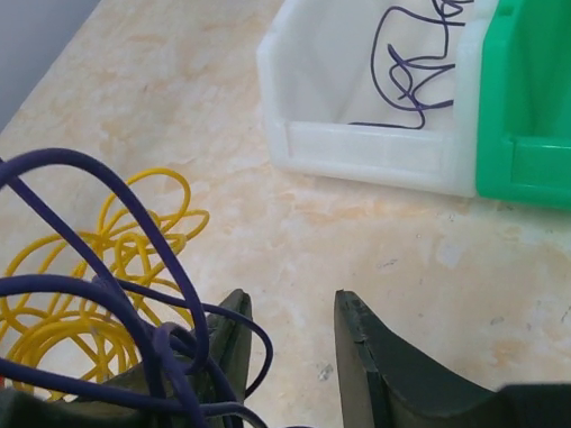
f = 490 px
direct distance the surface at <437, 249>–the surface at <75, 369> ... 250 millimeters.
farther of the surface at <75, 369> and the surface at <542, 339> ... The surface at <75, 369>.
the surface at <210, 164> camera depth ... 364 millimeters.
